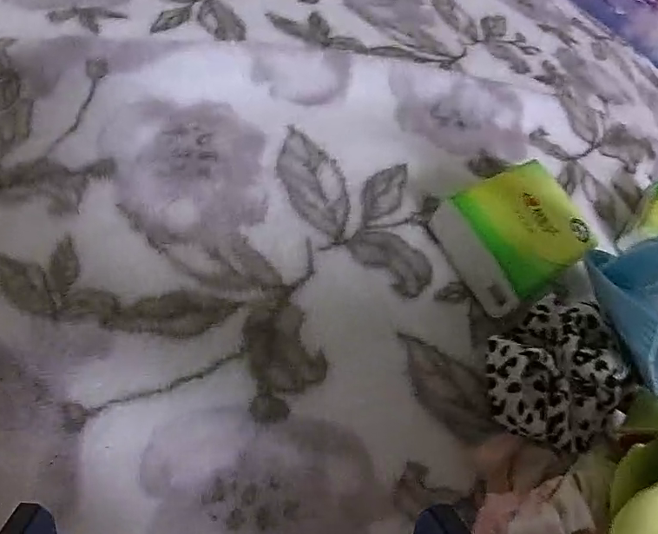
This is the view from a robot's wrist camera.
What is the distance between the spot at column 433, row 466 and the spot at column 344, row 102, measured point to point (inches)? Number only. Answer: 6.1
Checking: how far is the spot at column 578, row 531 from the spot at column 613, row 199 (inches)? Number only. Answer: 7.9
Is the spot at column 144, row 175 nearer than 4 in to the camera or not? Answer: No
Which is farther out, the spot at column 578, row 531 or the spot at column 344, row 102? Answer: spot at column 344, row 102
